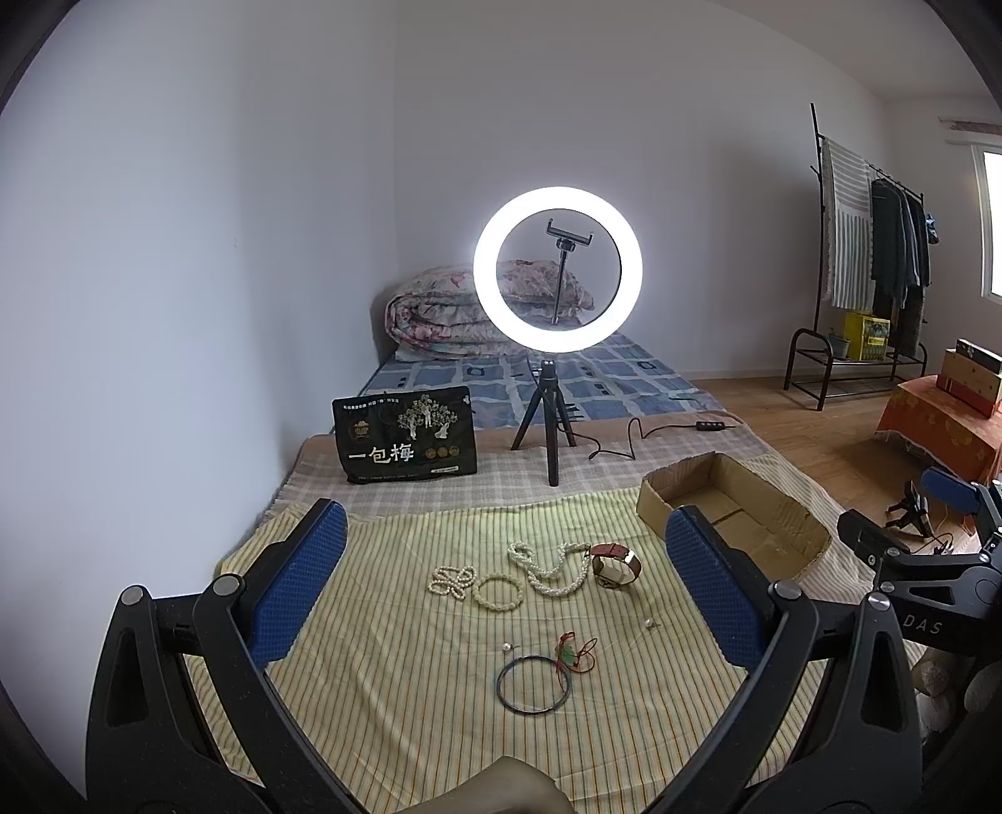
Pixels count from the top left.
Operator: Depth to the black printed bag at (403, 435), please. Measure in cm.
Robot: The black printed bag at (403, 435) sits about 62.1 cm away.
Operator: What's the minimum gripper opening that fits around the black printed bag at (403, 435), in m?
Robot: roughly 0.148 m
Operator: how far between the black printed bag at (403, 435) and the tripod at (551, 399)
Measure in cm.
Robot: Straight line: 25.1 cm.
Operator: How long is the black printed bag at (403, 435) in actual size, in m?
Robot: 0.236 m.
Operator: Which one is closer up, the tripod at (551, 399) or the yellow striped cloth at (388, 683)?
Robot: The yellow striped cloth is nearer.
